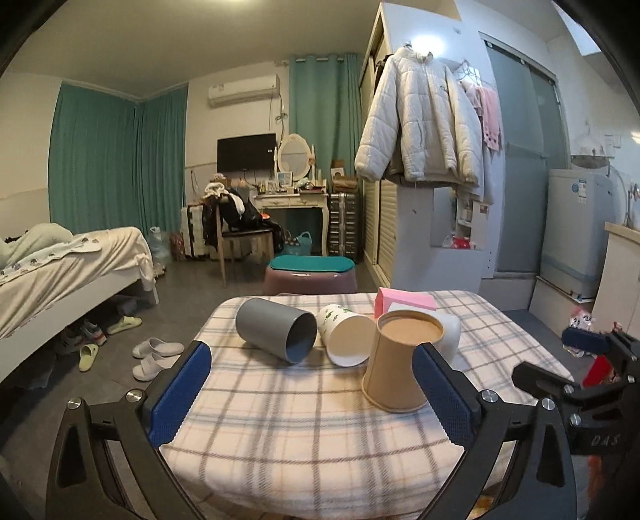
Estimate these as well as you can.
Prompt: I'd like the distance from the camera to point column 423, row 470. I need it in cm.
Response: I'd estimate 14.8 cm.

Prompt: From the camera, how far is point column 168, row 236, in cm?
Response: Roughly 264.2 cm.

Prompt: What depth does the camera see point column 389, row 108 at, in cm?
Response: 87.9 cm.

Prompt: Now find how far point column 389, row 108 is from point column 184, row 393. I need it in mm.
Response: 1193 mm or so.

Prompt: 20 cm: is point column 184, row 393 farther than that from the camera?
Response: no

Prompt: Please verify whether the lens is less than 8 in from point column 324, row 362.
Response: no

